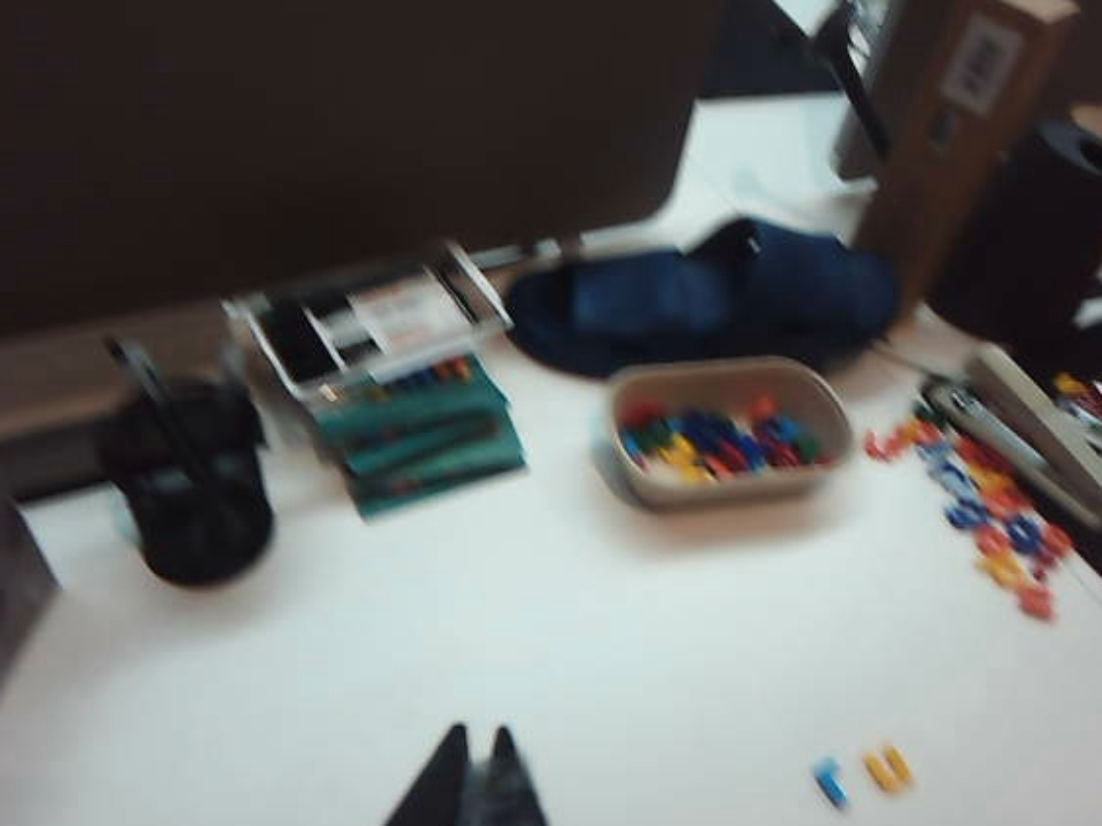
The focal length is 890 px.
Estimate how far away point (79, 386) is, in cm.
66.8
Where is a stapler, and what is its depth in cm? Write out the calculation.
Pixel: (993, 406)
Edges: (1011, 463), (1057, 410)
Size in pixels = √((1057 − 1011)² + (463 − 410)²) = 70 px
Physical size ≈ 5.4 cm
Distance = focal length × physical size ÷ size in pixels = 890 × 5.4 ÷ 70 = 68.7 cm
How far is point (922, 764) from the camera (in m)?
0.553
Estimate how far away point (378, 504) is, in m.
0.635
